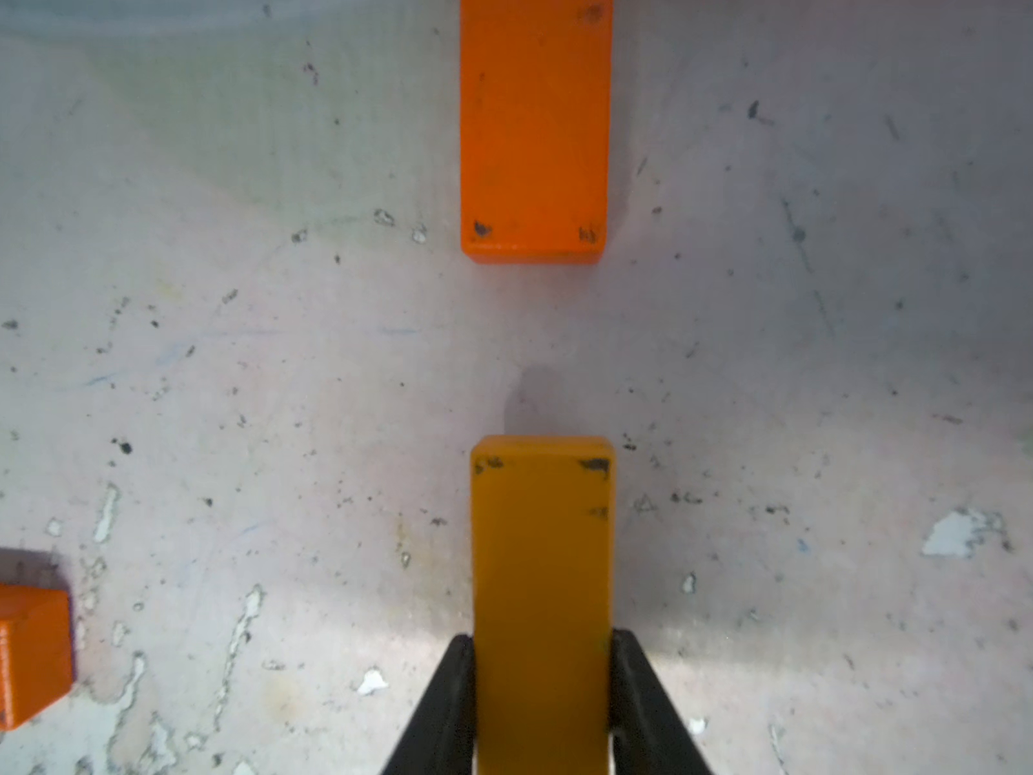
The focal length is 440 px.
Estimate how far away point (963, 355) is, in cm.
9.5
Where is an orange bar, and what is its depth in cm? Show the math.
Pixel: (537, 46)
Edge pixels: (461, 131), (608, 131)
Size in pixels = 608 - 461 = 147 px
Actual size ≈ 2.8 cm
Distance from the camera = focal length * actual size / size in pixels = 440 * 2.8 / 147 = 8.4 cm
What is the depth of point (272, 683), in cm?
12.0
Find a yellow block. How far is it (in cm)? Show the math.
Pixel: (554, 498)
Edge pixels: (474, 605), (610, 605)
Size in pixels = 610 - 474 = 136 px
Actual size ≈ 2.5 cm
Distance from the camera = focal length * actual size / size in pixels = 440 * 2.5 / 136 = 8.1 cm
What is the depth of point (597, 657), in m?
0.081
